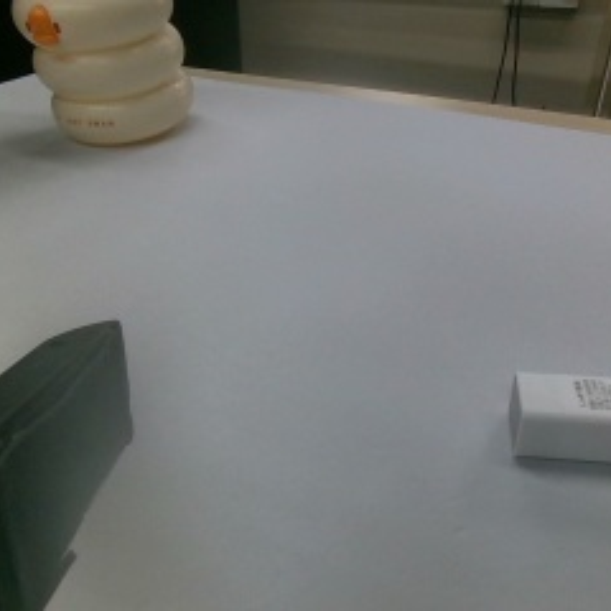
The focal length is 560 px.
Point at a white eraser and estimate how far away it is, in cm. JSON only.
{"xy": [571, 421], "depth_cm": 15.4}
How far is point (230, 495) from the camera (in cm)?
16.0
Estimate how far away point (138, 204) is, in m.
0.315
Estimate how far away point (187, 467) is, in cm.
16.9
